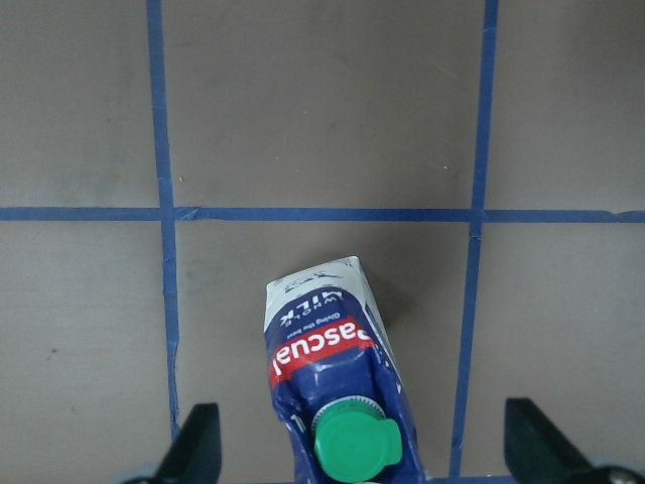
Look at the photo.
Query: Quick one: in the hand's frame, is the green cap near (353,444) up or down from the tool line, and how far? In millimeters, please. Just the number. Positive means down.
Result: 26
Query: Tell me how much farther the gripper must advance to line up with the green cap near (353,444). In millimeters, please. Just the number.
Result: 24
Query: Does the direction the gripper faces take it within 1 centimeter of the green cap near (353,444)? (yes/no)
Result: No
